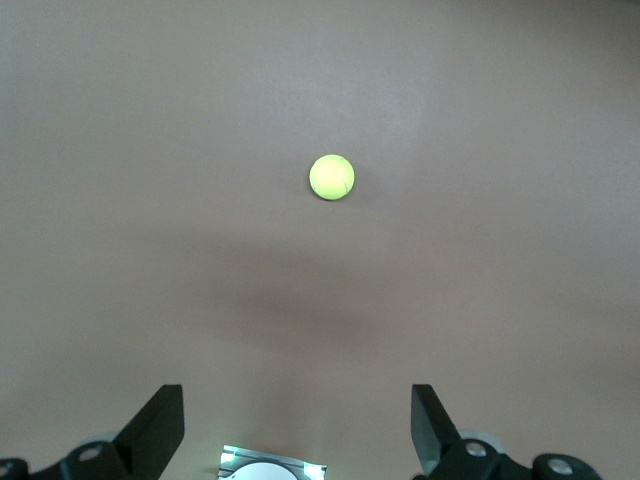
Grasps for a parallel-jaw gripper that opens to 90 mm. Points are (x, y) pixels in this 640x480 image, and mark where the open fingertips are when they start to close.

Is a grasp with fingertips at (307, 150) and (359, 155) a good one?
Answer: No

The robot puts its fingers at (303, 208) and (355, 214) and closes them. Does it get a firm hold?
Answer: No

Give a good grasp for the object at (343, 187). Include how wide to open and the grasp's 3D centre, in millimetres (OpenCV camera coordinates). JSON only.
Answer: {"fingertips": [[314, 199], [349, 154]], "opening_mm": 85, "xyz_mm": [13, -101, 585]}

